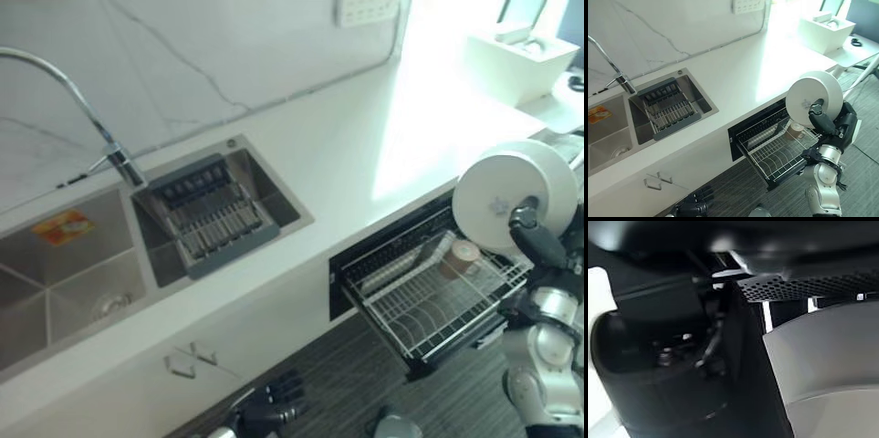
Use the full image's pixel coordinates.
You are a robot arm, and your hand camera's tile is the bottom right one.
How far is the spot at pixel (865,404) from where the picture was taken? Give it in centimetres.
Depth: 11.7cm.
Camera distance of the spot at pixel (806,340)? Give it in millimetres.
I'd say 136mm.
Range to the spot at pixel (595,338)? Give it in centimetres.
6.8cm from the camera.
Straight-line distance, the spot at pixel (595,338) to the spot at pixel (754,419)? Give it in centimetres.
3.5cm or so.
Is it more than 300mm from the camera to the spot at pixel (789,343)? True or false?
False.
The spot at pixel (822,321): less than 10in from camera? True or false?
True.
